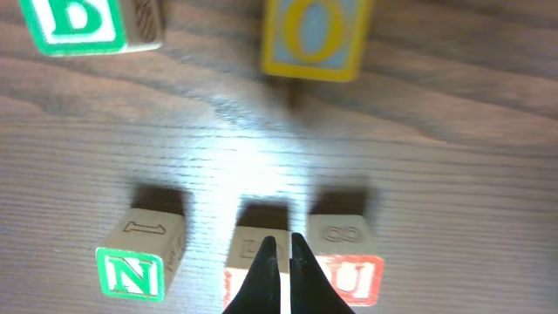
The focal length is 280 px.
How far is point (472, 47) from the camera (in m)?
0.113
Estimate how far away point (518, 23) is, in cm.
10.9
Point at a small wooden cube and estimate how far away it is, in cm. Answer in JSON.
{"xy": [140, 252], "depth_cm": 12.3}
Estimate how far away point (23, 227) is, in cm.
15.6
